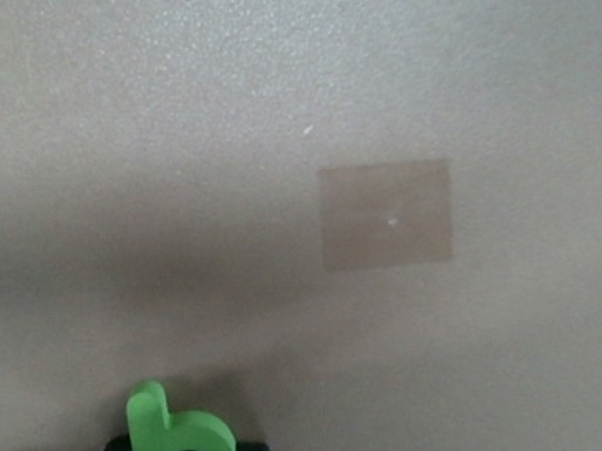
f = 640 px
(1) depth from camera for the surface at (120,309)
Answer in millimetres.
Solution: Roughly 146 mm
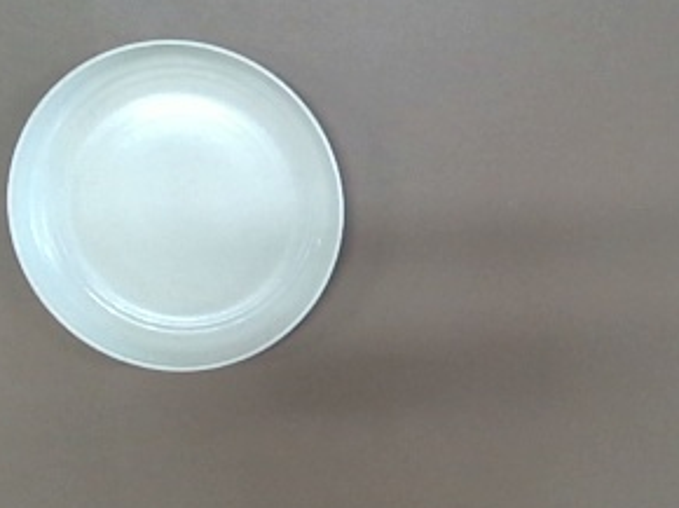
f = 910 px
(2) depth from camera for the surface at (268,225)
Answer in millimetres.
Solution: Roughly 558 mm
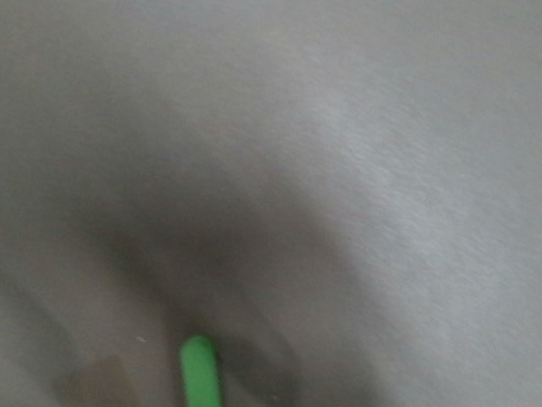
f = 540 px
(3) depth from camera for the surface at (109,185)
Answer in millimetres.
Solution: Roughly 162 mm
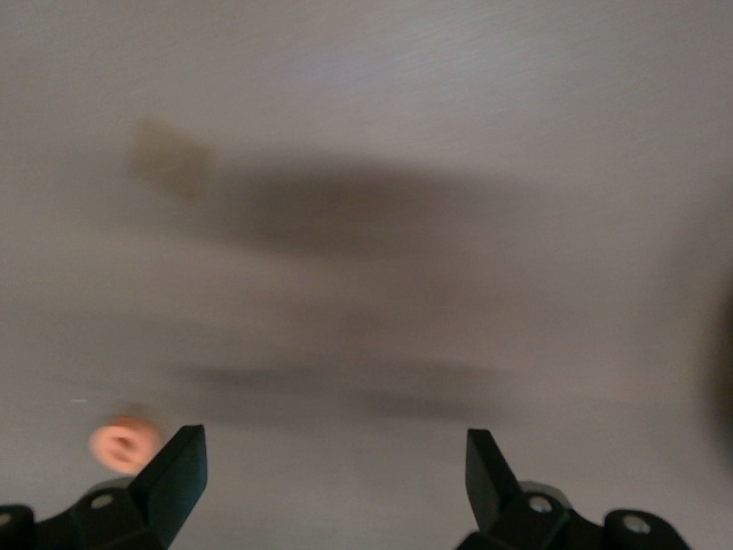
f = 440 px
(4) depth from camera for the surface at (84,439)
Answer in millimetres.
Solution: Roughly 213 mm
